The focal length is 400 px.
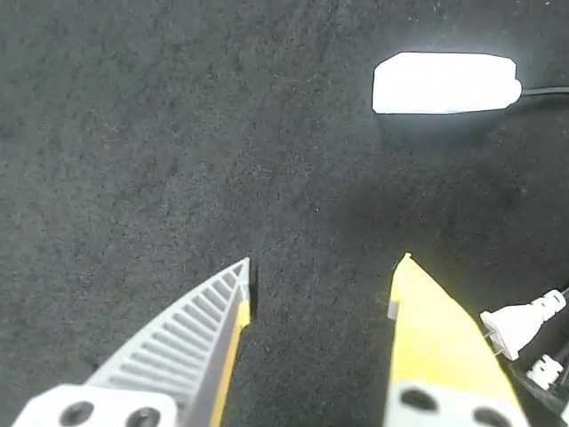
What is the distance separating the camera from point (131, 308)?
0.195m

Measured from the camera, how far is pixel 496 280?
0.199m

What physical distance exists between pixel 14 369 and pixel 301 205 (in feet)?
0.536

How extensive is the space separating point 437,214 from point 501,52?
0.250 ft

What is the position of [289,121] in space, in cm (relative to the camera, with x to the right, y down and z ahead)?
(0.6, -3.9, 18.0)

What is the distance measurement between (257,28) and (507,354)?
192 millimetres

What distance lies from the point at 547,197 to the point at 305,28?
0.450 ft

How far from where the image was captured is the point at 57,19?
169 millimetres

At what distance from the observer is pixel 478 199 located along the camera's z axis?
7.50 inches

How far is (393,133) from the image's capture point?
183mm

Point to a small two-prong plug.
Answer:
(525, 320)

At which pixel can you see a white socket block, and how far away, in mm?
(444, 84), 152 mm

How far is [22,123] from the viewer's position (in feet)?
0.581

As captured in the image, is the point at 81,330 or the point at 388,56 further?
the point at 81,330

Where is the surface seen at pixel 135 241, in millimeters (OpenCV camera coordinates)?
(-65, 15, 189)

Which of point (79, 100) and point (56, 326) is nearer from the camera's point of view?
point (79, 100)

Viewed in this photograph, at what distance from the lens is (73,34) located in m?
0.171

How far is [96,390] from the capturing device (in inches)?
2.93
